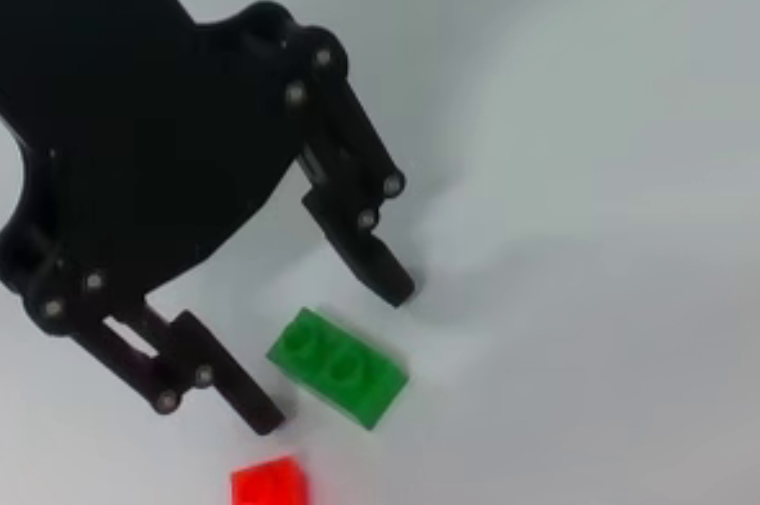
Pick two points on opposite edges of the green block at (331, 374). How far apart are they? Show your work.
True size ≈ 1.8 cm
Opposite edges: (317, 398), (359, 333)
Size in pixels = √((359 − 317)² + (398 − 333)²) = 77 px
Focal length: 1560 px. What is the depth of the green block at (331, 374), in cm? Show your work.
Depth = focal length × true size / size in pixels = 1560 × 1.8 / 77 = 36.5 cm
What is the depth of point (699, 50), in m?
0.394
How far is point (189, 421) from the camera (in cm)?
39.0
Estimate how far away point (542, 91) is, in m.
0.406
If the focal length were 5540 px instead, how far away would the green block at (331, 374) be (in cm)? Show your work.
Depth = focal length × true size / size in pixels = 5540 × 1.8 / 77 = 129.5 cm
